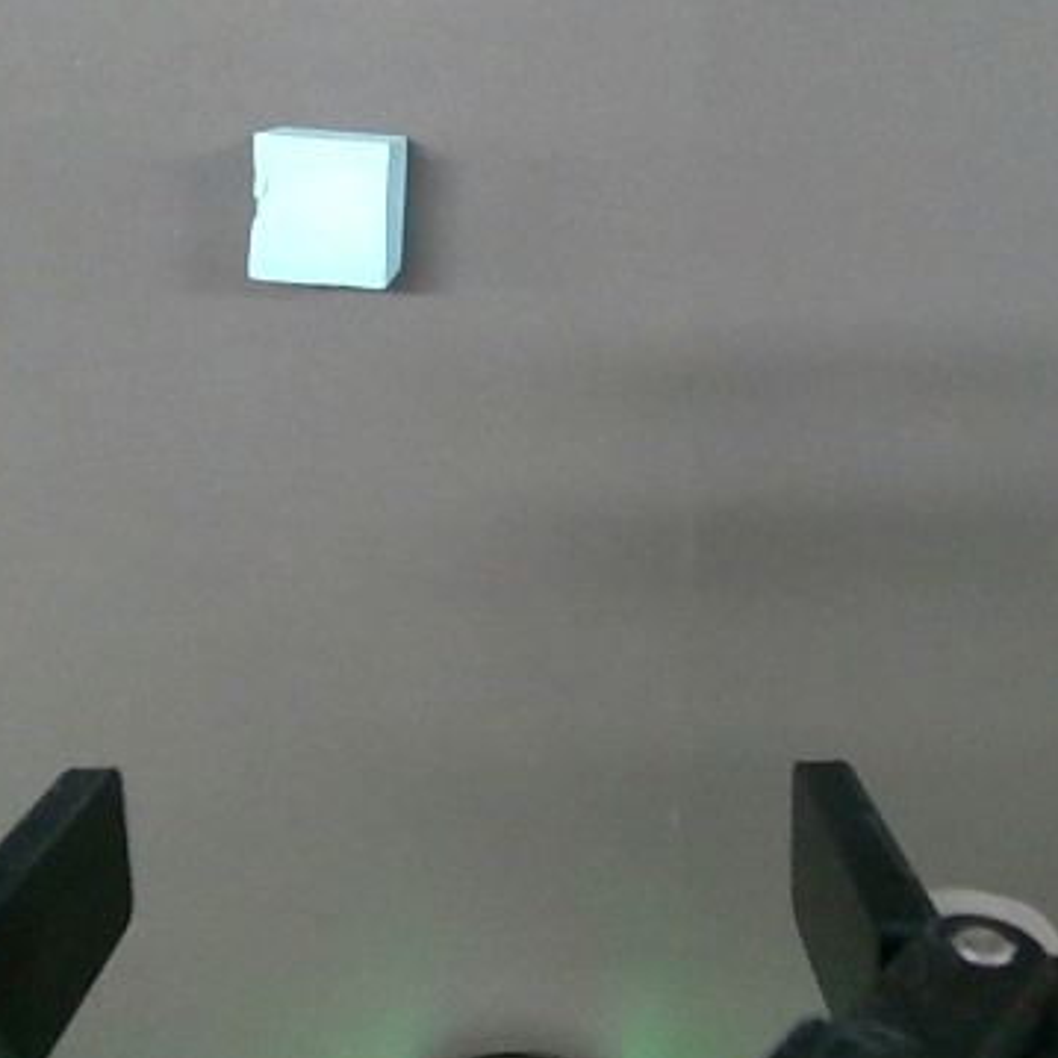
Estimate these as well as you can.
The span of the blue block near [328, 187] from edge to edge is six centimetres.
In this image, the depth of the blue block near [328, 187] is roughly forty-eight centimetres.
